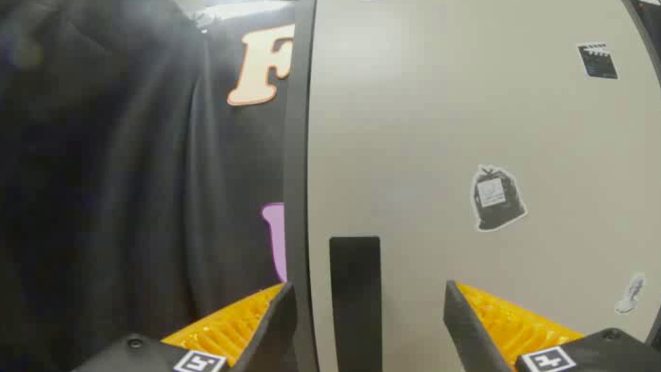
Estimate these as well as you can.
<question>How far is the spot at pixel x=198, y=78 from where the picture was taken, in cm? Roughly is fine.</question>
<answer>87 cm</answer>
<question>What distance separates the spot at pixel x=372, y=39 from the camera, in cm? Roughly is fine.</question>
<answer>20 cm</answer>
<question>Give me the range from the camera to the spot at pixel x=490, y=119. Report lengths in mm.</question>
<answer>187 mm</answer>
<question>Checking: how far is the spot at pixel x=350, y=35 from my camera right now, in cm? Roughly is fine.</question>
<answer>21 cm</answer>
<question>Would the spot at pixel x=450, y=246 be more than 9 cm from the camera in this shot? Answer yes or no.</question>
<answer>yes</answer>
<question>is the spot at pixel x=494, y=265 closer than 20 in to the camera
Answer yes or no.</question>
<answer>yes</answer>
